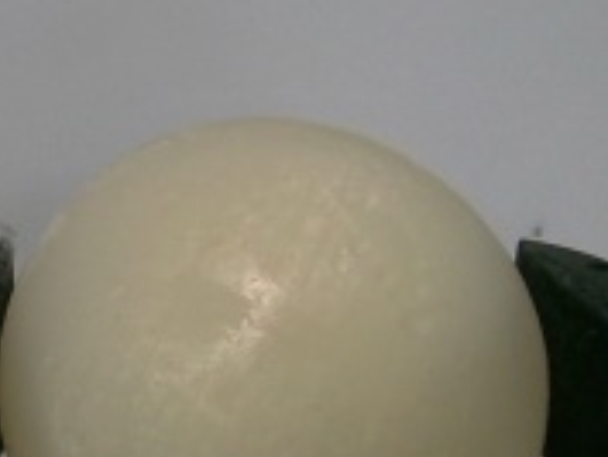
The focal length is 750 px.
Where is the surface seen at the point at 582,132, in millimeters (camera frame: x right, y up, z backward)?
(60, 21, -177)

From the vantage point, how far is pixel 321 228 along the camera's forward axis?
0.269 feet

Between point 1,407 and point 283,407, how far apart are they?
3.2 centimetres

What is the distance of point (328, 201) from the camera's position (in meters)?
0.08

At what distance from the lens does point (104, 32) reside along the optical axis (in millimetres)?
170

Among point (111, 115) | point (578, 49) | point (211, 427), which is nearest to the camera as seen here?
point (211, 427)

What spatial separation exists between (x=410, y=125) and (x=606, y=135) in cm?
4.4

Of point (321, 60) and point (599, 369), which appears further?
point (321, 60)

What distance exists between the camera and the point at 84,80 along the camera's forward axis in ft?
0.54

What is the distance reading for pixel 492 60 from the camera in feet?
0.60

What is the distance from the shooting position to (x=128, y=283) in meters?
0.08

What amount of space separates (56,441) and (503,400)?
4.7 cm

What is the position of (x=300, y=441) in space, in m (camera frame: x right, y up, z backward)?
(-0.001, -0.021, -0.073)

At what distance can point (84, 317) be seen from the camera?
7.7 cm

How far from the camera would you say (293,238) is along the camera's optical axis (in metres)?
0.08

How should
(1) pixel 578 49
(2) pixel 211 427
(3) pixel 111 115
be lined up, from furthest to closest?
(1) pixel 578 49
(3) pixel 111 115
(2) pixel 211 427

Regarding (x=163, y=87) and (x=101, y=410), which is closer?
(x=101, y=410)

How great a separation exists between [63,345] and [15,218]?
0.258ft

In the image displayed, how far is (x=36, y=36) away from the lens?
16.7 centimetres

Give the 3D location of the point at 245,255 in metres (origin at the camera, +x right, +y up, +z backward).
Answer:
(-0.006, -0.003, -0.079)

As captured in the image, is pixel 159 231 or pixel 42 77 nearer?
pixel 159 231
